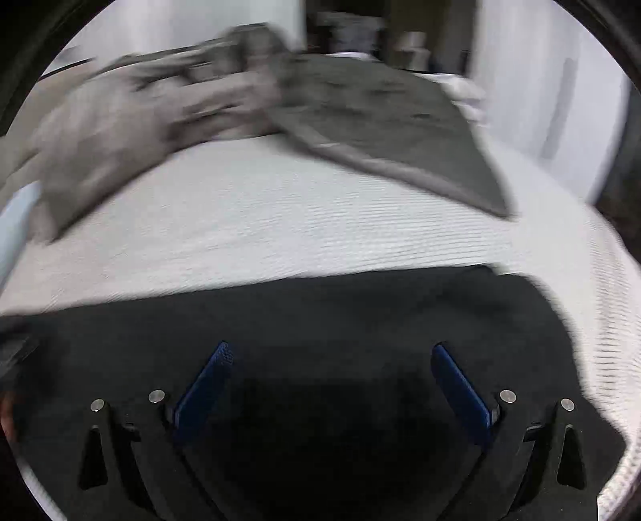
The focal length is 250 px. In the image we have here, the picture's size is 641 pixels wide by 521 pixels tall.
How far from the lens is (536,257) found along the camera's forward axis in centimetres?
25.8

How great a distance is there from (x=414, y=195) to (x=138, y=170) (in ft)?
1.990

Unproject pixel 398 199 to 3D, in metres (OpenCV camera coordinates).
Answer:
(0.099, -0.103, 0.317)

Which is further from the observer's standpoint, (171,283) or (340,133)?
(340,133)

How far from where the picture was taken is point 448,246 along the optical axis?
262 millimetres

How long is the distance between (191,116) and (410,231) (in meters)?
0.601

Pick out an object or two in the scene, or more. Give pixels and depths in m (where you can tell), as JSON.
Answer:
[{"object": "duvet", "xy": [168, 108], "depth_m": 0.416}, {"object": "pants", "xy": [361, 313]}, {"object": "mattress", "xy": [279, 224], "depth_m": 0.274}]

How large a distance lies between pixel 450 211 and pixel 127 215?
1.715ft

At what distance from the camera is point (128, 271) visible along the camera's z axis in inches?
9.21

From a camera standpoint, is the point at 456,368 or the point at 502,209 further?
the point at 502,209

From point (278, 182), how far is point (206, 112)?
15.04 inches

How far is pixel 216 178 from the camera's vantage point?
0.352 metres

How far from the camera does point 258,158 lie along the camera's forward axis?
1.318 ft

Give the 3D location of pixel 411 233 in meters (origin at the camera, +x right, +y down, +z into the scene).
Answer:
(0.098, -0.048, 0.271)

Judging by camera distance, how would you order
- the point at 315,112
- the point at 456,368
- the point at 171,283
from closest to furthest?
the point at 456,368 → the point at 171,283 → the point at 315,112

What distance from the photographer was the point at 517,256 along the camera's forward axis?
0.845ft

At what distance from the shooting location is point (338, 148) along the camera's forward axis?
1.188 ft

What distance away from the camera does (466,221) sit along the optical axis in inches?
11.68
